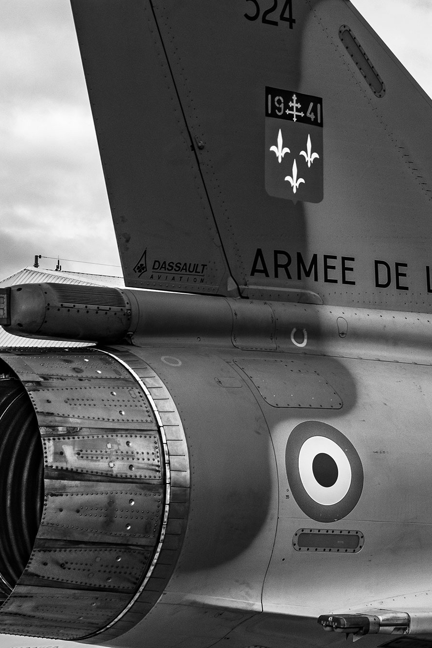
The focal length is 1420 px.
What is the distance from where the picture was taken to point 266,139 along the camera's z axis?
6.89 metres

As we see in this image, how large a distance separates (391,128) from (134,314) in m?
1.90

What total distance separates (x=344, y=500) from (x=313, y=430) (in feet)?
1.07

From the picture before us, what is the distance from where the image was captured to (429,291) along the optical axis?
7.16 metres

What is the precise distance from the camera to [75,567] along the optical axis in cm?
562

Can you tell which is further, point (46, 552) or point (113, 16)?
point (113, 16)

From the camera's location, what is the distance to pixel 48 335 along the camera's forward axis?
6111mm

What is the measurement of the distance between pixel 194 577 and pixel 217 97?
2.35 meters

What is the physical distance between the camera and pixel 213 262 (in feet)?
21.9

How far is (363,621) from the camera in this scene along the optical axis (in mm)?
5828

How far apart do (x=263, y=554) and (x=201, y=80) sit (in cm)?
231

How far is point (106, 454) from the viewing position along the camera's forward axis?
5.61 meters

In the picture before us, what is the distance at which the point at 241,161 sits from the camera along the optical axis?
680 cm

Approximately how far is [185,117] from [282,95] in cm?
57

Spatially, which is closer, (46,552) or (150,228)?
(46,552)

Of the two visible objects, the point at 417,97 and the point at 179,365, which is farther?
the point at 417,97

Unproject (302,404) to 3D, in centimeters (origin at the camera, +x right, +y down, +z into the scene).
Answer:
(38, 35, 617)

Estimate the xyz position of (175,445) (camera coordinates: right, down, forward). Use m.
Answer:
(-0.16, 0.49, 5.72)

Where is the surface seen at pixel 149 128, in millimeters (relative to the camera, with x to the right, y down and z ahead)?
(-308, -914, 6641)

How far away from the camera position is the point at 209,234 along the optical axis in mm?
6682

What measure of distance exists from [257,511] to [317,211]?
176 cm
